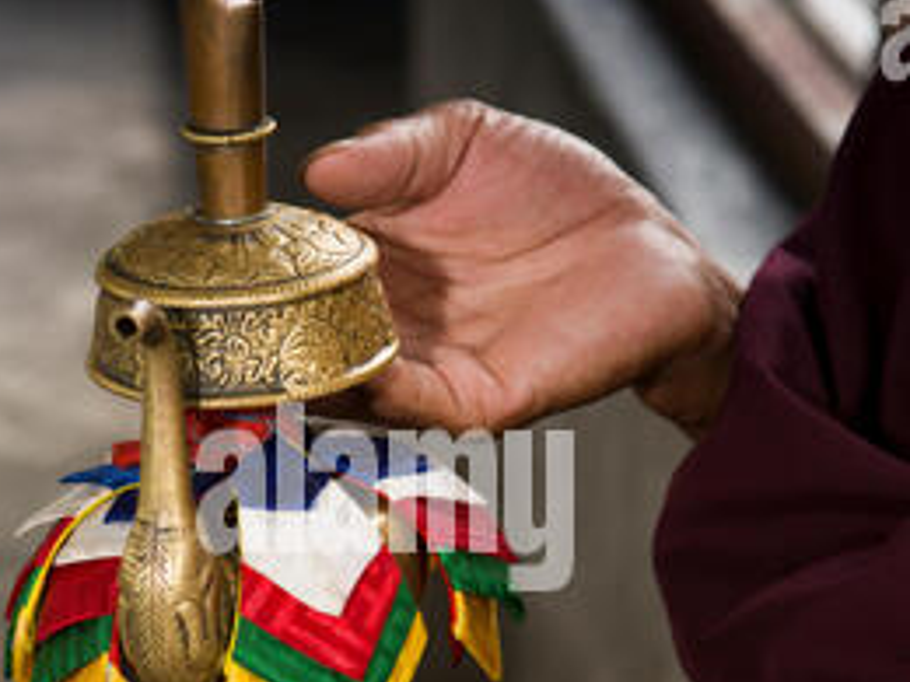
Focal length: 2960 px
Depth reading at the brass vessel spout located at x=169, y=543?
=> That's 83.4 centimeters.
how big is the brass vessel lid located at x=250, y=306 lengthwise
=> Somewhere around 8.2 centimeters.
